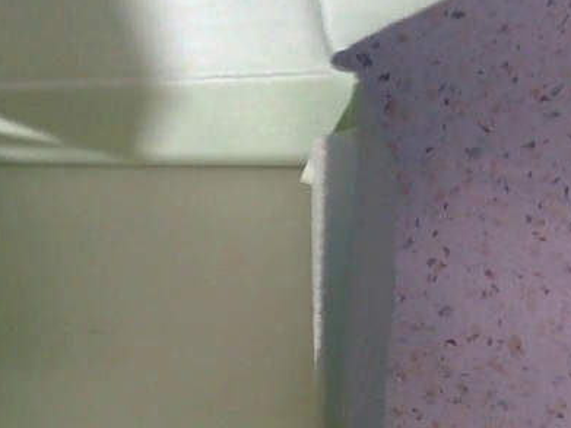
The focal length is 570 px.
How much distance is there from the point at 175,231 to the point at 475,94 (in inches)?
3.46

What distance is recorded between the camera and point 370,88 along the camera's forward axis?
0.161 meters

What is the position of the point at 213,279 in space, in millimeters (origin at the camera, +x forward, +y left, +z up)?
(132, 16, -15)

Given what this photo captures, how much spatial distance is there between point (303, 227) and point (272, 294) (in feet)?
0.055

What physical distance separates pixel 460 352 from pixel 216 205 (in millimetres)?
73

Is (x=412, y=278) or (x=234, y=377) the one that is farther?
(x=412, y=278)

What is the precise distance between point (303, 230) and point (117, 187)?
0.045 meters

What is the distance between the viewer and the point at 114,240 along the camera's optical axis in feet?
0.451

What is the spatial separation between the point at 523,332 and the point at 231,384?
0.076m

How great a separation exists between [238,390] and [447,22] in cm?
11.3

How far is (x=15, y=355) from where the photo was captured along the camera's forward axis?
139mm

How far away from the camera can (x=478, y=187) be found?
0.151 m

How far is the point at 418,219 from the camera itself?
15.3 cm

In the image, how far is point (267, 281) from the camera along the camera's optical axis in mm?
130

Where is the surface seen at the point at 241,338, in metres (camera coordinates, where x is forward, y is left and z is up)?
(0.130, 0.010, -0.029)

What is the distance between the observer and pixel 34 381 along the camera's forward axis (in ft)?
0.452

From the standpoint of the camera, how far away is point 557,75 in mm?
152

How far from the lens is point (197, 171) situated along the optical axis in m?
0.134

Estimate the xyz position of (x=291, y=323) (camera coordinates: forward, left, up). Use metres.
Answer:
(0.129, -0.001, -0.025)

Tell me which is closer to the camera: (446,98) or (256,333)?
(256,333)
